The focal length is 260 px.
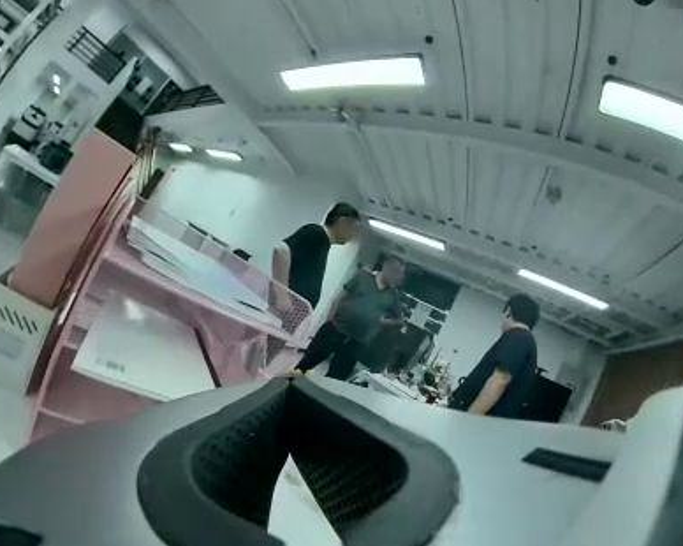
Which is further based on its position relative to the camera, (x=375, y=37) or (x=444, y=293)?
(x=444, y=293)

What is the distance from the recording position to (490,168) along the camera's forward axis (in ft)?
7.887

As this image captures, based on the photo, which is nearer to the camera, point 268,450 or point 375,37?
point 268,450

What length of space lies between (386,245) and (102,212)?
424.8 cm

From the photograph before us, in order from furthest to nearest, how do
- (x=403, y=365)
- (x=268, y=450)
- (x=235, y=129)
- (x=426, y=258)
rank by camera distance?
(x=426, y=258) → (x=235, y=129) → (x=403, y=365) → (x=268, y=450)

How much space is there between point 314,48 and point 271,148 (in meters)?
1.878

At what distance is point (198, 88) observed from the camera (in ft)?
10.663

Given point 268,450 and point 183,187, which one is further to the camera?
point 183,187

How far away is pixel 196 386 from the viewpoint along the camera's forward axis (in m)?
0.223

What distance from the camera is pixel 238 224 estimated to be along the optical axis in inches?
156.35

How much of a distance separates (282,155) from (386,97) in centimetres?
206.7

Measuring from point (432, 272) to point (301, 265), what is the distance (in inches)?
136.20

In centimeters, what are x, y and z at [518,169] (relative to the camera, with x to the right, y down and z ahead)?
(168.0, -90.5, 222.5)

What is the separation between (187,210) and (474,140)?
422.0 centimetres

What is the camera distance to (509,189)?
253.1cm

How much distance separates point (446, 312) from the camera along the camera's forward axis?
4.287m

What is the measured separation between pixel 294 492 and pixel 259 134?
151.75 inches

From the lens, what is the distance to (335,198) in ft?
12.315

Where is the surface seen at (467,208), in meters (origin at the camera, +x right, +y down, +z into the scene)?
(1.597, -0.773, 3.226)

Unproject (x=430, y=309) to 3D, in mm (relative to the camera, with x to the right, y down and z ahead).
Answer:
(1444, 590, 4344)

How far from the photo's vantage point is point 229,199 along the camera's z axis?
4.037 meters

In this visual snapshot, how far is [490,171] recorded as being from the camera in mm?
2452

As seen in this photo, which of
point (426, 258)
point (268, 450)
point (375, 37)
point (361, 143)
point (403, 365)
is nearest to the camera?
point (268, 450)
